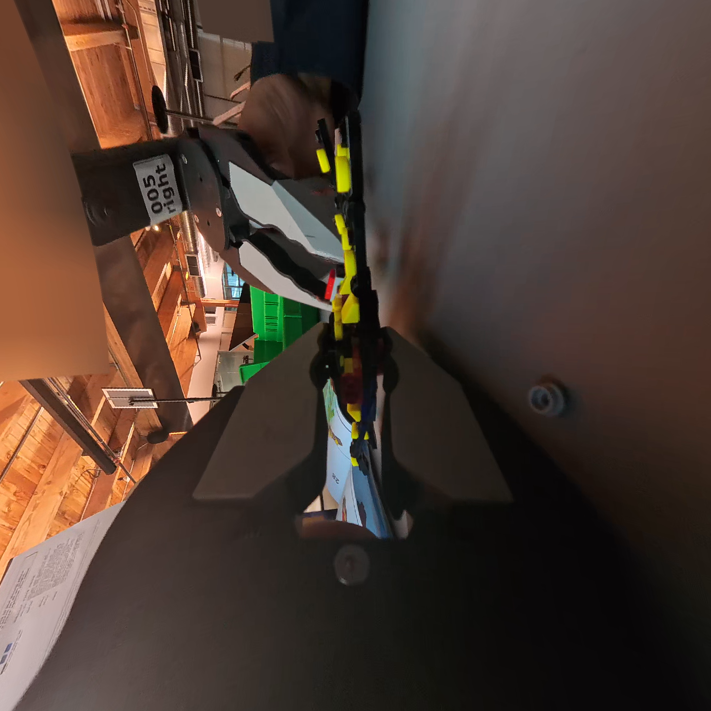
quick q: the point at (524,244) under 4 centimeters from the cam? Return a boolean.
false
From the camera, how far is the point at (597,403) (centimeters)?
approx. 6.3 centimeters
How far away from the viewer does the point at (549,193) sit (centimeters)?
approx. 7.5 centimeters
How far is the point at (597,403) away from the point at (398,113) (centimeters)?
approx. 17.7 centimeters
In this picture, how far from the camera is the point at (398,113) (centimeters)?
approx. 16.3 centimeters
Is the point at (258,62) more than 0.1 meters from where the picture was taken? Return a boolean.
true
